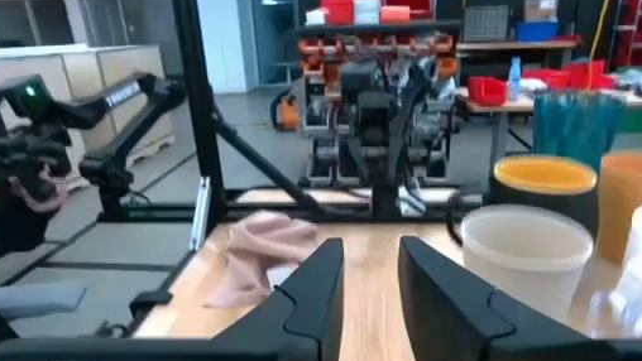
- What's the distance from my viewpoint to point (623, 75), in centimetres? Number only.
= 246.9
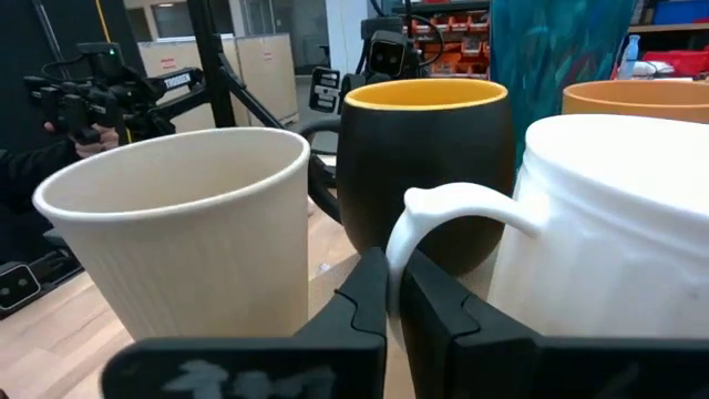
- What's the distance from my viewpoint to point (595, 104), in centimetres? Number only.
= 17.8
